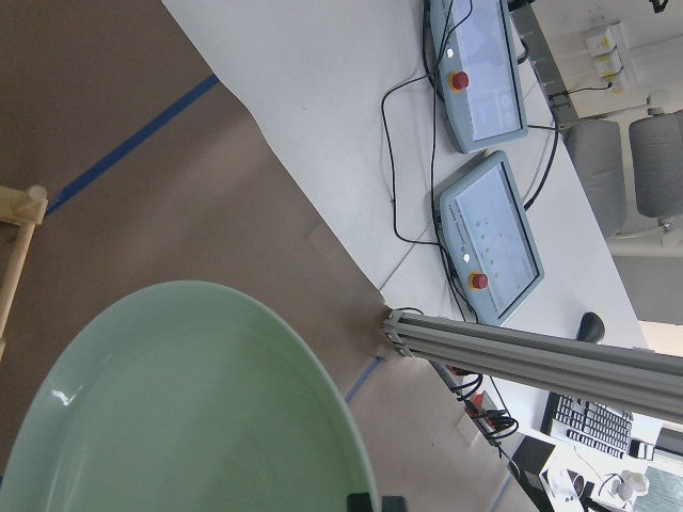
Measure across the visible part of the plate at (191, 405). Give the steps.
Real size ≈ 13.2 cm
Edge pixels: (35, 396), (340, 396)
Size in pixels = 340 - 35 = 305 px
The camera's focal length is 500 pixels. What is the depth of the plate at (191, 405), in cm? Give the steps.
Distance = focal length · real size / size in pixels = 500 · 13.2 / 305 = 21.6 cm
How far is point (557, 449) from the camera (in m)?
1.047
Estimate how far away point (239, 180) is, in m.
0.543
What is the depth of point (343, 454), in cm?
20.0
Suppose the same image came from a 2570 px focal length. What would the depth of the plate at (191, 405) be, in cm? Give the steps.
Distance = focal length · real size / size in pixels = 2570 · 13.2 / 305 = 111.2 cm
